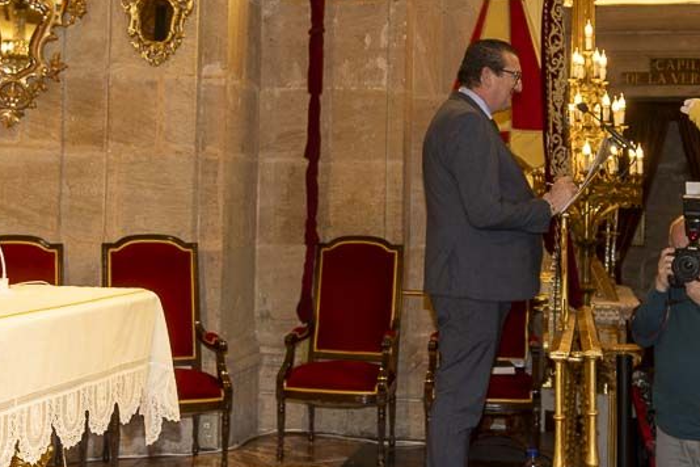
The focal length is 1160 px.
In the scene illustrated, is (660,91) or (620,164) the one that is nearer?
(620,164)

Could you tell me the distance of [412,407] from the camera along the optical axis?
7308mm

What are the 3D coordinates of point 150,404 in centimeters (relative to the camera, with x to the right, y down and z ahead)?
(-78, 67, 467)

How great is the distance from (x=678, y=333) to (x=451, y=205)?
1238 millimetres

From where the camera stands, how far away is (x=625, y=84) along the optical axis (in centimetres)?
1427

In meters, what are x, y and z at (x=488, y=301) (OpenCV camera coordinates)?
(0.58, 0.28, 4.87)

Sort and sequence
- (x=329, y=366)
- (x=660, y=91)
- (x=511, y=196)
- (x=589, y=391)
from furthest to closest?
1. (x=660, y=91)
2. (x=329, y=366)
3. (x=511, y=196)
4. (x=589, y=391)

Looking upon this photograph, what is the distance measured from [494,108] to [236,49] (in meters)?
2.60

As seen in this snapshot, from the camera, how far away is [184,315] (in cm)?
672

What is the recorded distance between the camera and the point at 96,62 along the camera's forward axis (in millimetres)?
6839

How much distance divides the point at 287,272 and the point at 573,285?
2724 mm

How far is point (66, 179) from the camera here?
6.85 meters

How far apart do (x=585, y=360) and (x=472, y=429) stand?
44.4 inches

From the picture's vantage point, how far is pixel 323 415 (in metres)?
7.50

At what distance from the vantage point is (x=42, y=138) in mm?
6771

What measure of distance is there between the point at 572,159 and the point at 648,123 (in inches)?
322

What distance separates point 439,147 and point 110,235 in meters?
2.71

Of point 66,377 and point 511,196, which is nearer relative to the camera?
point 66,377

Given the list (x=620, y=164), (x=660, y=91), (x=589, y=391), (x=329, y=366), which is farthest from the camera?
(x=660, y=91)

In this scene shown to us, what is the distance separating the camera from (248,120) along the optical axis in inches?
294

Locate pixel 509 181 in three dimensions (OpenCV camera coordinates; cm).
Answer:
(67, -22, 490)

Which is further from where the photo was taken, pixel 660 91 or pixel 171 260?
pixel 660 91

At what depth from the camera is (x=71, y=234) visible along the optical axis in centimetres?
688
